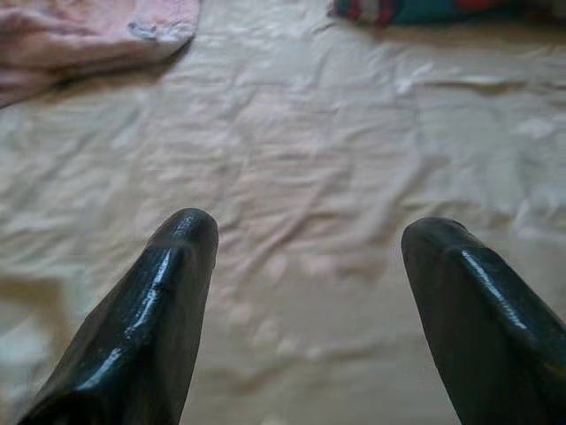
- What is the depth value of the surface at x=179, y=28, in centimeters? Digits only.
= 70.5
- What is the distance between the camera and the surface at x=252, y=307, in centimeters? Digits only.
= 31.1
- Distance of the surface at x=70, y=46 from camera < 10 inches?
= No.
